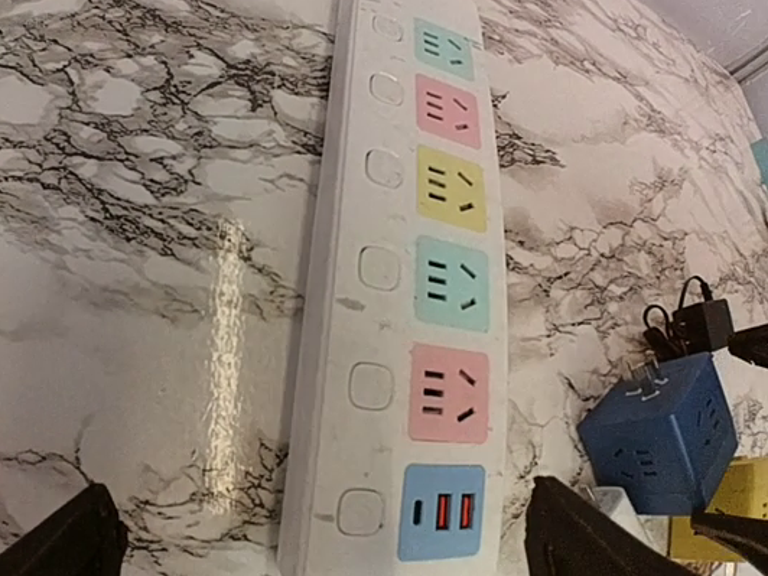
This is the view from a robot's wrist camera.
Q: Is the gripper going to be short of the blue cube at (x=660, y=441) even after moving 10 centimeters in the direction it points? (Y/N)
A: N
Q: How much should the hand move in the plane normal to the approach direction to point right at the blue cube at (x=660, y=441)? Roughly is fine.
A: 15 centimeters right, 6 centimeters down
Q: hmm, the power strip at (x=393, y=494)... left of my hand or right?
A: Right
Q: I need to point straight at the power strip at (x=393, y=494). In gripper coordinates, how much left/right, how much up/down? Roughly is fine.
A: 2 centimeters right, 4 centimeters down
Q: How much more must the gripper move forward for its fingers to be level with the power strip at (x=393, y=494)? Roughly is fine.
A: Roughly 4 centimeters
